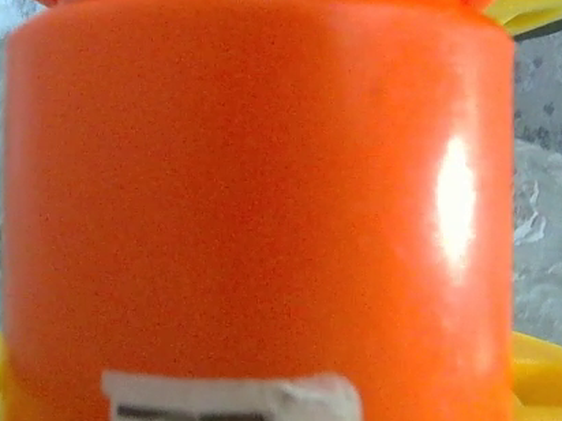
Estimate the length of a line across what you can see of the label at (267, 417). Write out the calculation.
Actual size ~ 2.2 cm
Opposite edges: (111, 417), (360, 417)
Size in pixels = 360 - 111 = 249 px
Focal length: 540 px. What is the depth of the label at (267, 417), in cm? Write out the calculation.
Depth = focal length * actual size / size in pixels = 540 * 2.2 / 249 = 4.8 cm
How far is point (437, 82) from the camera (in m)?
0.049
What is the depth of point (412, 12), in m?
0.049
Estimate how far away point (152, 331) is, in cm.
4.7
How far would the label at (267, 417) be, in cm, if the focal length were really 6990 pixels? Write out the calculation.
Depth = focal length * actual size / size in pixels = 6990 * 2.2 / 249 = 61.8 cm
